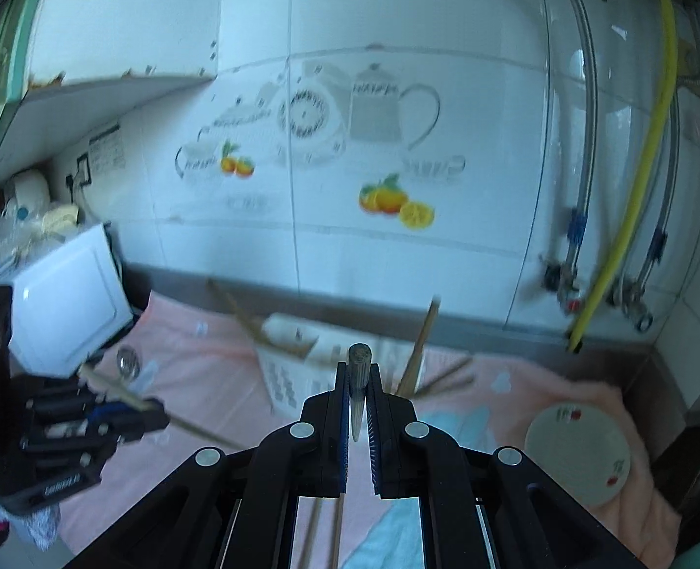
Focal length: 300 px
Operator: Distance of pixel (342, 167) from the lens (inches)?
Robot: 14.6 in
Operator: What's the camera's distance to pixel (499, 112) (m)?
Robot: 0.280 m
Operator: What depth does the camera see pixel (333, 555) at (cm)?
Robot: 22.4 cm
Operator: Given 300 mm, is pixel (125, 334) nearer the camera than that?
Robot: no
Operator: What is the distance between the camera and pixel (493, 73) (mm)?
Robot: 258 mm
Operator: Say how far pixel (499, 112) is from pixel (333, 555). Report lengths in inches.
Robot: 20.9 in
